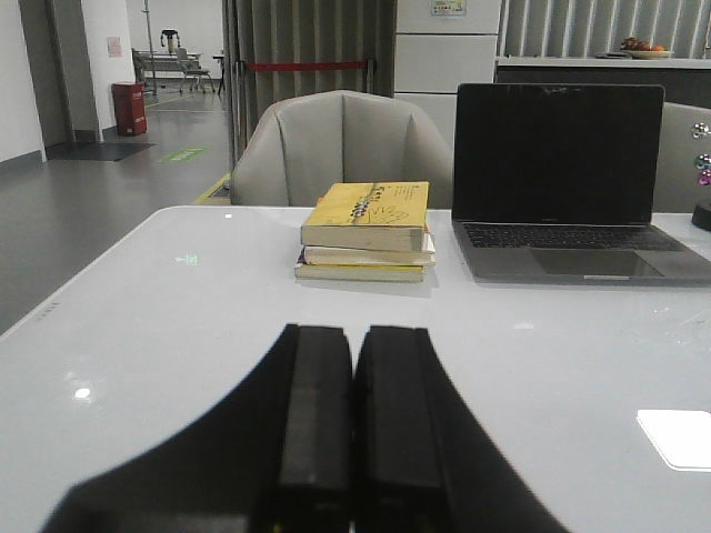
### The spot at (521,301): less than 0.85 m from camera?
Yes

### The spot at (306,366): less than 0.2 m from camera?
Yes

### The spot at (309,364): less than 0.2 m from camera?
Yes

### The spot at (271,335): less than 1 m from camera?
Yes

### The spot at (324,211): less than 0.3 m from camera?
No

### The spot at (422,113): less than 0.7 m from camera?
No

